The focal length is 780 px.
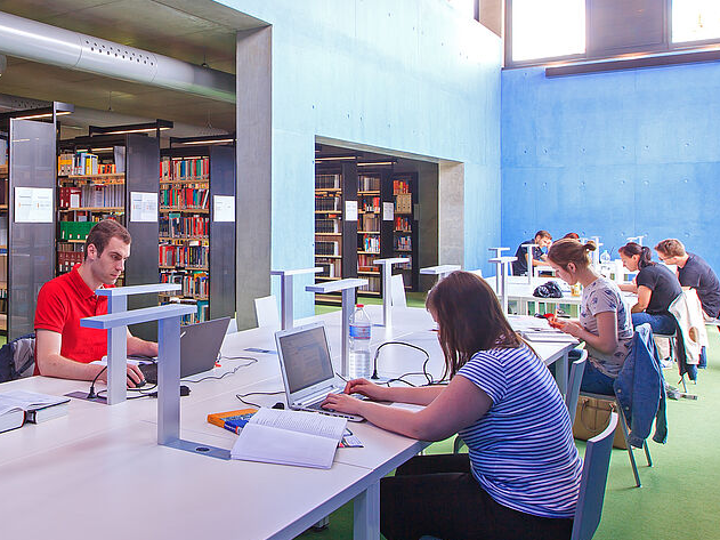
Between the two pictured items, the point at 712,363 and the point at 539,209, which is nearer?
the point at 712,363

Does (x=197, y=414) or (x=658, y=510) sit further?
(x=658, y=510)

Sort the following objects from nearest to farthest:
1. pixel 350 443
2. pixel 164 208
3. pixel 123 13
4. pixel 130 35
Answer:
1. pixel 350 443
2. pixel 123 13
3. pixel 130 35
4. pixel 164 208

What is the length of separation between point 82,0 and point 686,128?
9583 millimetres

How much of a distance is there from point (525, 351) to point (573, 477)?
0.38 metres

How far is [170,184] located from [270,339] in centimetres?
522

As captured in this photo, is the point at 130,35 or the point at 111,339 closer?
the point at 111,339

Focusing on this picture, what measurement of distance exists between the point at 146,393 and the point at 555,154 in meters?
11.2

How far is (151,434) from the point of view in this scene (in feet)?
7.84

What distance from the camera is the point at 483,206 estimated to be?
41.8 feet

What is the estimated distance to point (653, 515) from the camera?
4.13 metres

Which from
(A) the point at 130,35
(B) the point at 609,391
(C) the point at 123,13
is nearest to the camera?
(B) the point at 609,391

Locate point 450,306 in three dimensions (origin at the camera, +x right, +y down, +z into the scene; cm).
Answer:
(26, 11, 260)

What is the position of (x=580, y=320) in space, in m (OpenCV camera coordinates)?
(1.15, 0.26, 4.66)

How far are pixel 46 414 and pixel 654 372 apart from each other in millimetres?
2858

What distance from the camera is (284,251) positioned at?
6797 mm

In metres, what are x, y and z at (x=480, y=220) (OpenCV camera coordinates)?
(1.76, -0.79, 12.63)

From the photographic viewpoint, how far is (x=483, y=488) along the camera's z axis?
8.25 feet

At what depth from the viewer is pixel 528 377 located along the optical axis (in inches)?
95.1

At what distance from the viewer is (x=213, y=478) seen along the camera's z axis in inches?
79.1

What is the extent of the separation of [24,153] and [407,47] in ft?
16.2

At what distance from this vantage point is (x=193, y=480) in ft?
6.52

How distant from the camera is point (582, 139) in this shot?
42.8 feet
